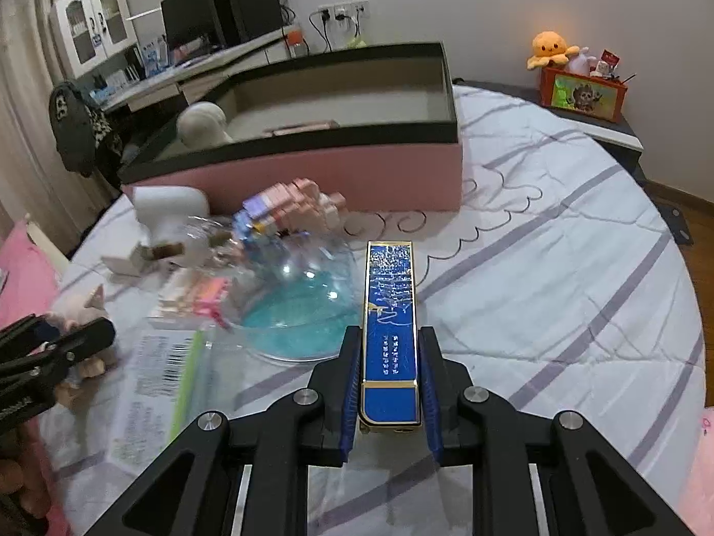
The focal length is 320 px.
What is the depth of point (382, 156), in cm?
17.0
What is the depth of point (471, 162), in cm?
22.4
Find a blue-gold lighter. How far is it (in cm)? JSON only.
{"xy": [389, 391], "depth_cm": 9.3}
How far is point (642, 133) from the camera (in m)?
1.02
